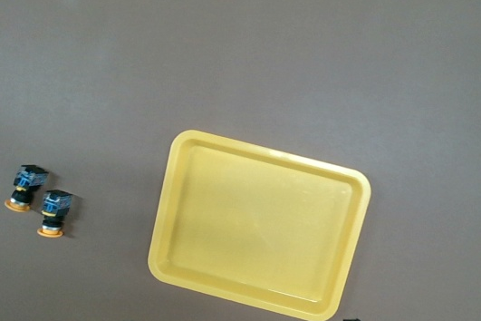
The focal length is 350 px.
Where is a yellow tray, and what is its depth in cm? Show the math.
Location: (257, 227)
Endpoints: (159, 200), (354, 251)
Span in pixels = √((354 - 159)² + (251 - 200)²) = 202 px
Real span ≈ 33.4 cm
Distance from the camera = focal length · real span / span in pixels = 350 · 33.4 / 202 = 57.9 cm
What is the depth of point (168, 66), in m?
0.587
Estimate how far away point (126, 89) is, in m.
0.596
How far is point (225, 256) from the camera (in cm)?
61.6
